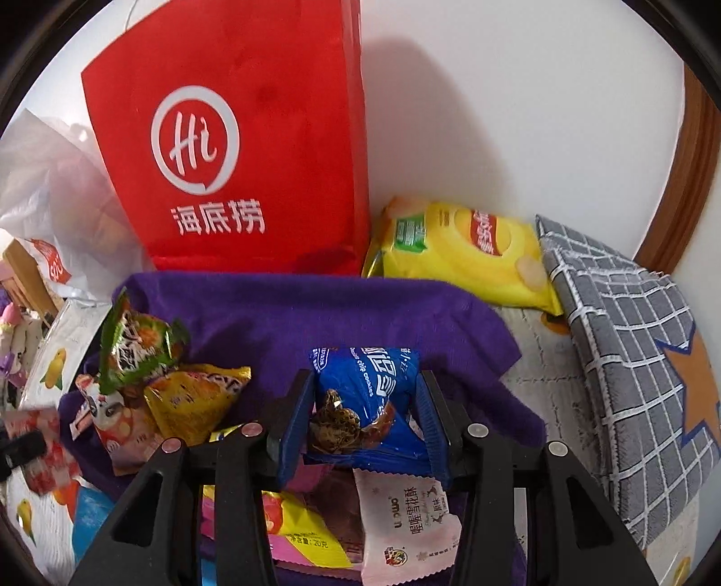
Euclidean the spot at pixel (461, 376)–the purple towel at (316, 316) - 0.124m
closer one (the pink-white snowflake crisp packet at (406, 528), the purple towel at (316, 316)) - The pink-white snowflake crisp packet
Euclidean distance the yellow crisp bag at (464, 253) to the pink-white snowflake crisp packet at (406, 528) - 0.203m
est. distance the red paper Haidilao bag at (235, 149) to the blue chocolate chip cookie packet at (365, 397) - 0.162m
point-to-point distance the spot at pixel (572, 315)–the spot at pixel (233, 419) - 0.265m
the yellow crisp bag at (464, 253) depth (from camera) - 0.221m
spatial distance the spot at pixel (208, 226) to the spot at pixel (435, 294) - 0.184m
